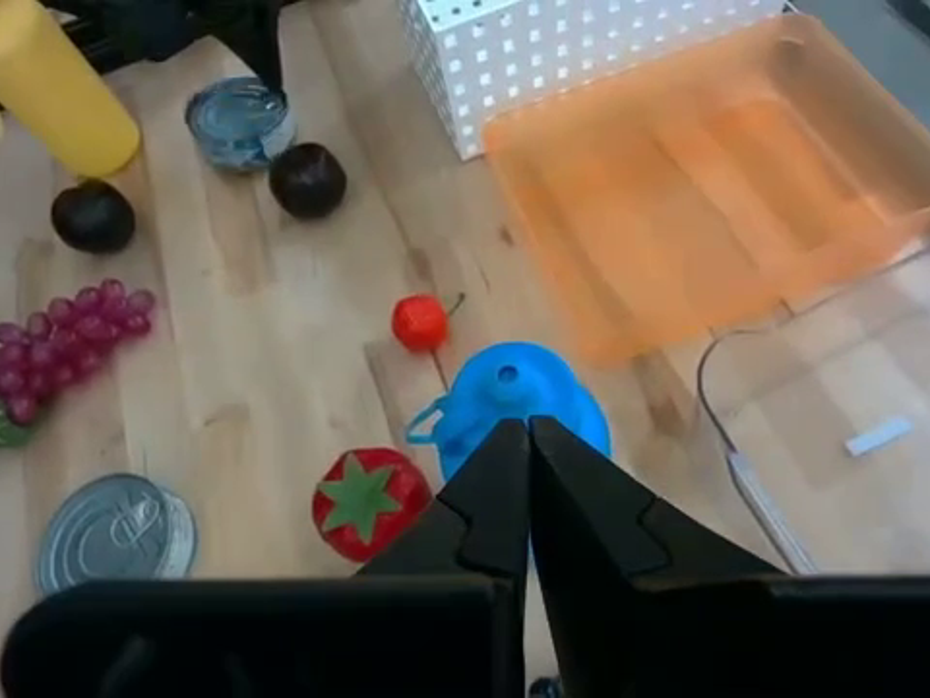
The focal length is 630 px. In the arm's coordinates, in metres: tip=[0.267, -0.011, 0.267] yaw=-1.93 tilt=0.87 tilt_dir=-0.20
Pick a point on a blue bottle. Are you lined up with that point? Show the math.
Blue bottle: pixel (510, 398)
Where the gripper would land, going straight down: (588, 611)
Offset right in the image ≈ -0.016 m
Offset up in the image ≈ 0.048 m
Image right, in the arm's axes = (cos(yaw), sin(yaw)) = (cos(-1.93), sin(-1.93)) = (-0.352, -0.936)
Image up, in the arm's axes = (-sin(yaw), cos(yaw)) = (0.936, -0.352)
Move = offset right × image right + offset up × image up = -0.016 × (-0.352, -0.936) + 0.048 × (0.936, -0.352) = (0.051, -0.002) m
Target = tip + move = (0.267, -0.011) + (0.051, -0.002) = (0.318, -0.013) m
Length of the move = √(0.051² + (-0.002)²) = 0.051 m
Lined up (within 0.02 m)? 0.051 ≥ 0.02, so no
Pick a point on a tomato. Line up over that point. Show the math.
Tomato: pixel (367, 493)
Where the gripper would land, going straight down: (588, 611)
Offset right in the image ≈ -0.110 m
Offset up in the image ≈ 0.054 m
Image right, in the arm's axes = (cos(yaw), sin(yaw)) = (cos(-1.93), sin(-1.93)) = (-0.352, -0.936)
Image up, in the arm's axes = (-sin(yaw), cos(yaw)) = (0.936, -0.352)
Move = offset right × image right + offset up × image up = -0.110 × (-0.352, -0.936) + 0.054 × (0.936, -0.352) = (0.089, 0.084) m
Target = tip + move = (0.267, -0.011) + (0.089, 0.084) = (0.356, 0.073) m
Length of the move = √(0.089² + 0.084²) = 0.122 m
Lined up before the move (within 0.02 m)? 0.122 ≥ 0.02, so no
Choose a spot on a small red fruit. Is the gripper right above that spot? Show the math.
Small red fruit: pixel (419, 318)
Where the gripper would land, going straight down: (588, 611)
Offset right in the image ≈ -0.095 m
Offset up in the image ≈ 0.175 m
Image right, in the arm's axes = (cos(yaw), sin(yaw)) = (cos(-1.93), sin(-1.93)) = (-0.352, -0.936)
Image up, in the arm's axes = (-sin(yaw), cos(yaw)) = (0.936, -0.352)
Move = offset right × image right + offset up × image up = -0.095 × (-0.352, -0.936) + 0.175 × (0.936, -0.352) = (0.197, 0.027) m
Target = tip + move = (0.267, -0.011) + (0.197, 0.027) = (0.464, 0.016) m
Length of the move = √(0.197² + 0.027²) = 0.199 m
Lined up (within 0.02 m)? 0.199 ≥ 0.02, so no
